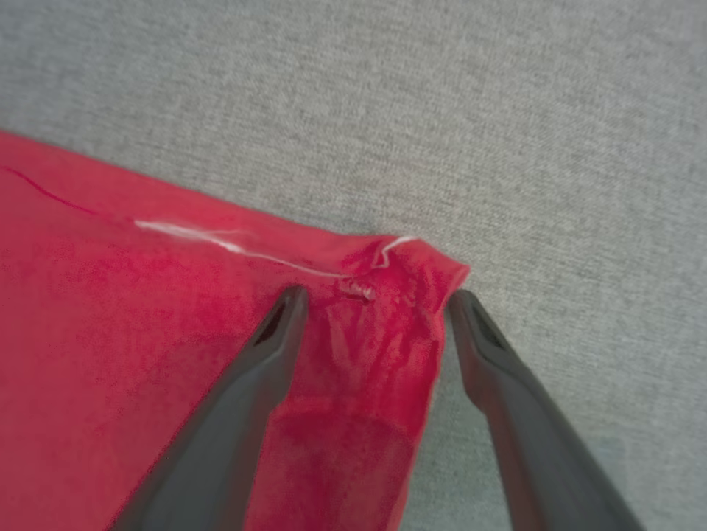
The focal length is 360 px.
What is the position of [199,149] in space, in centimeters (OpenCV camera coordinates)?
(-4.2, -3.2, 9.9)

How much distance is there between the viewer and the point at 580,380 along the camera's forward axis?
0.343ft

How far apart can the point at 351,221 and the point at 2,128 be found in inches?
3.95

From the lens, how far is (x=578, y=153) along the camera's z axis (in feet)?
0.34

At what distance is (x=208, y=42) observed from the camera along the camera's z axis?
0.10 metres

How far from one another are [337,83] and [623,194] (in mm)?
91

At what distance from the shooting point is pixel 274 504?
0.10 metres

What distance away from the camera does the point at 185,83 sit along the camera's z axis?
0.326ft

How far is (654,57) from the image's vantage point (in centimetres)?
10.6

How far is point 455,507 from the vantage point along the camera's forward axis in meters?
0.10

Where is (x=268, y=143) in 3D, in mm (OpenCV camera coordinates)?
(-23, -34, 100)

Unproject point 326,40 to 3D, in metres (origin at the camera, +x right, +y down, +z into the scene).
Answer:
(-0.008, -0.064, 0.101)

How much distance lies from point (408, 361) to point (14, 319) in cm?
10.8

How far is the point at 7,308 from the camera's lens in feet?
0.32

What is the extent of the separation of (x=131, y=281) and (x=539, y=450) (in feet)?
0.34

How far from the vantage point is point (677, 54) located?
107 millimetres

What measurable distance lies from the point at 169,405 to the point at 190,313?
0.085 ft

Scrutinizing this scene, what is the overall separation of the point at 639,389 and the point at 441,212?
81 millimetres
